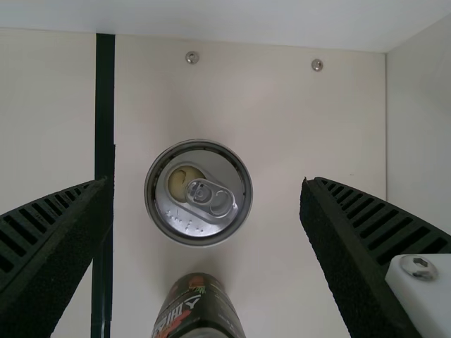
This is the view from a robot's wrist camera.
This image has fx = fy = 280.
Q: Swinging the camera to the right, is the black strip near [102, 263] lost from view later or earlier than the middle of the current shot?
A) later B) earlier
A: B
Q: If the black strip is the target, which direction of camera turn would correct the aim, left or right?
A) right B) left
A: B
